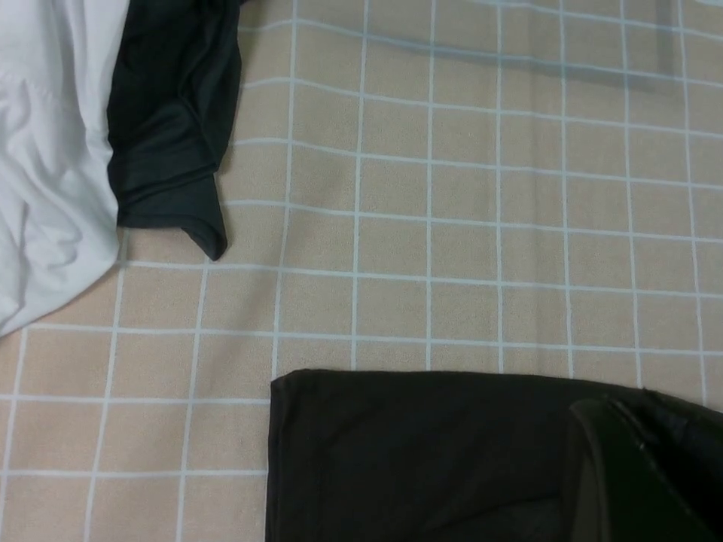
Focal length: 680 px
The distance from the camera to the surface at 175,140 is 411 millimeters.
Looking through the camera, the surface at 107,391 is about 386 millimeters away.
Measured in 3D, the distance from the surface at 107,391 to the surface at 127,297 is 55 millimeters.
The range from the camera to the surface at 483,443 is 414 millimeters.
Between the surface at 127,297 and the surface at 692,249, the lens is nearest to the surface at 127,297.
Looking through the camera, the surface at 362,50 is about 454 millimeters away.
